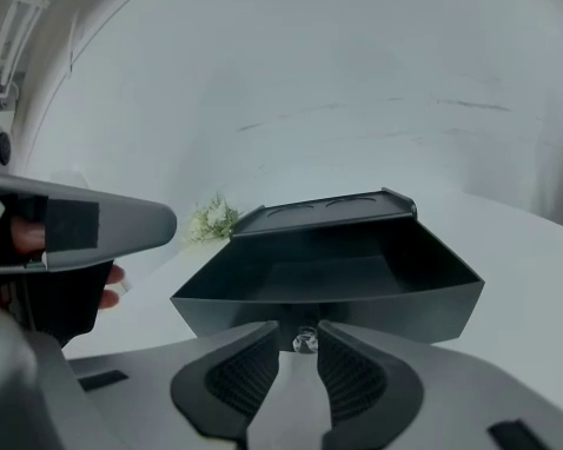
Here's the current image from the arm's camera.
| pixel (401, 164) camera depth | 18 inches |
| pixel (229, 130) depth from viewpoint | 21 inches |
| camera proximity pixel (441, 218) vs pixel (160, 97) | pixel (441, 218) |
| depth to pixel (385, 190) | 11 inches |
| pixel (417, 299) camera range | 4 inches |
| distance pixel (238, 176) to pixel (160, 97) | 18 inches |
